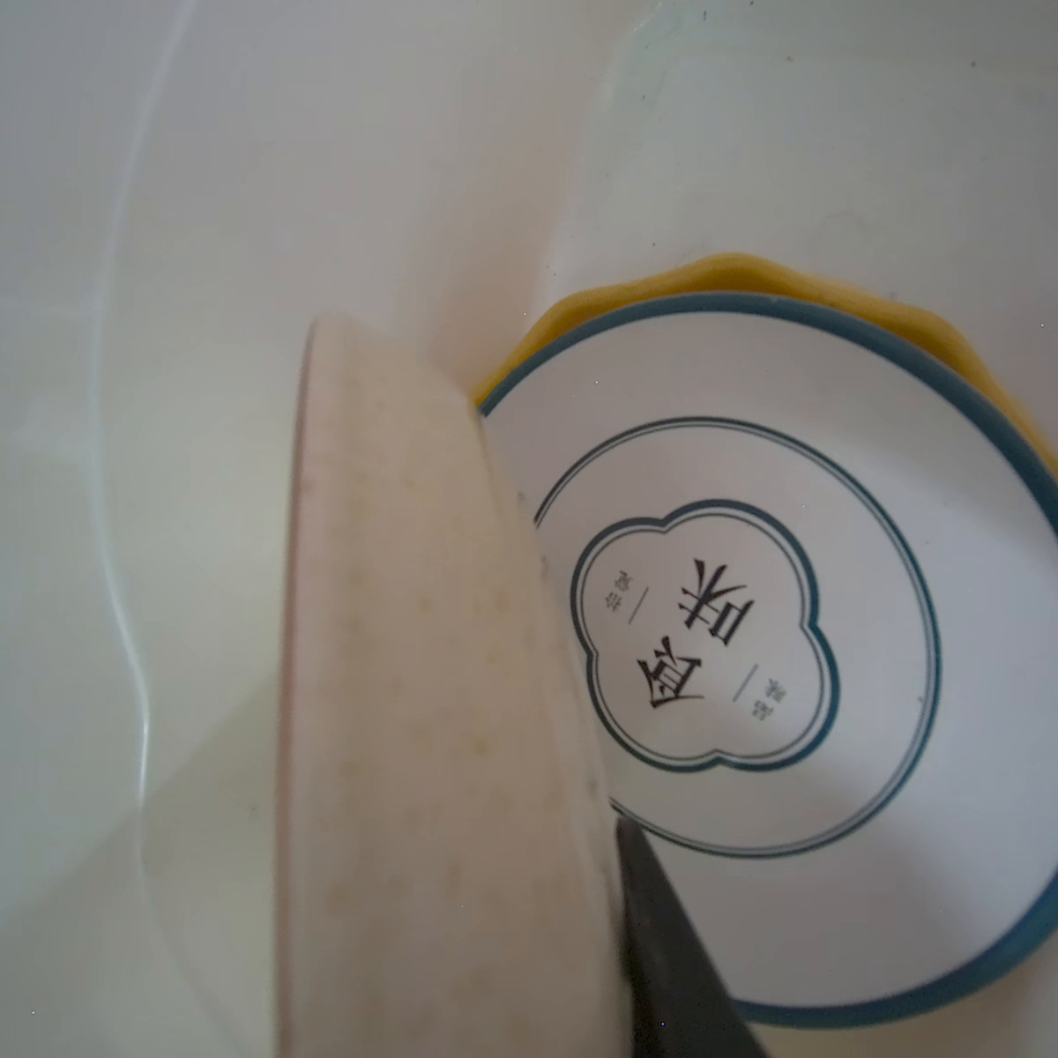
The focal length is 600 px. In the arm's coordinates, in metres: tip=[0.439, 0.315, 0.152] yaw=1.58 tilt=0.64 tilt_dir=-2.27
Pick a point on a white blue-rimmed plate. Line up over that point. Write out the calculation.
White blue-rimmed plate: at (825, 570)
Going straight down, the gripper lands at: (673, 688)
Offset right in the picture: about 0.037 m
Offset up in the picture: about 0.035 m
Picture right, in the arm's axes = (cos(yaw), sin(yaw)) = (cos(1.58), sin(1.58)) = (-0.009, 1.000)
Picture up, in the arm's axes = (-sin(yaw), cos(yaw)) = (-1.000, -0.009)
Move = offset right * picture right + offset up * picture up = 0.037 * (-0.009, 1.000) + 0.035 * (-1.000, -0.009) = (-0.035, 0.037) m
New position = tip + move = (0.439, 0.315) + (-0.035, 0.037) = (0.404, 0.352) m
Distance to move = sqrt((-0.035)^2 + 0.037^2) = 0.051 m
Lined up to begin with (within 0.02 m)? 0.051 >= 0.02, so no
